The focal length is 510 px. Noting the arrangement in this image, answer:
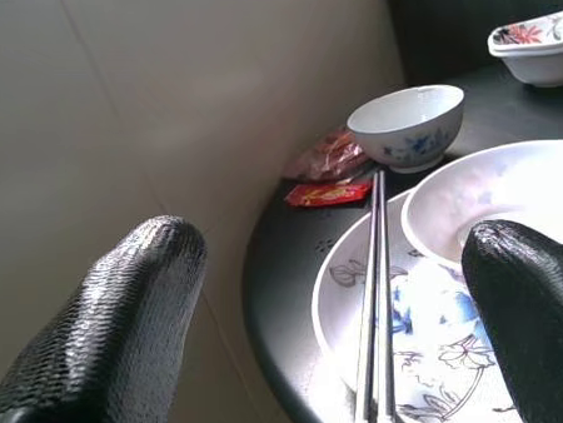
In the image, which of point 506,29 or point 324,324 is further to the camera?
point 506,29

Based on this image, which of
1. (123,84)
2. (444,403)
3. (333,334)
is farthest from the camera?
(123,84)

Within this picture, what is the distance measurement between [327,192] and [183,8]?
218mm

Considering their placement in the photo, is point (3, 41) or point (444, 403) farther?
point (3, 41)

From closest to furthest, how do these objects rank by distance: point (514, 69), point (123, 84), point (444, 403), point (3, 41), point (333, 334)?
point (444, 403) → point (333, 334) → point (3, 41) → point (123, 84) → point (514, 69)

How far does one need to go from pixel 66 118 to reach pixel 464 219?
0.952ft

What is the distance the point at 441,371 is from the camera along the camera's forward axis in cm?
26.4

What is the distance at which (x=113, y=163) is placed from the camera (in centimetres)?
41.0

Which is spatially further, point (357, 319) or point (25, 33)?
point (25, 33)

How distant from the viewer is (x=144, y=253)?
8.3cm

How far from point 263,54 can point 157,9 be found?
0.477 feet

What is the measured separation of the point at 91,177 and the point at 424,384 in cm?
27.9

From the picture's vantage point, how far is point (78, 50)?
38.2cm

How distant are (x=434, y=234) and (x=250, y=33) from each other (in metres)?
0.327

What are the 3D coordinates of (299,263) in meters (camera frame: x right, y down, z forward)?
(0.014, 0.042, 0.419)

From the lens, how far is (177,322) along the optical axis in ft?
0.289

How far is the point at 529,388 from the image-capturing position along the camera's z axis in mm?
79

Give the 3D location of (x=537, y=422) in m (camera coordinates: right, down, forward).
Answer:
(0.039, 0.032, 0.078)

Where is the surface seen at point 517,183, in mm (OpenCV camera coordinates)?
(155, -19, 333)

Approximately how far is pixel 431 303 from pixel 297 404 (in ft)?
0.321

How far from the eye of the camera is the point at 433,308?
0.306 meters

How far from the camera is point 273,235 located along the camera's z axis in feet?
1.570

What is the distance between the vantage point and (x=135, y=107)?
1.394ft
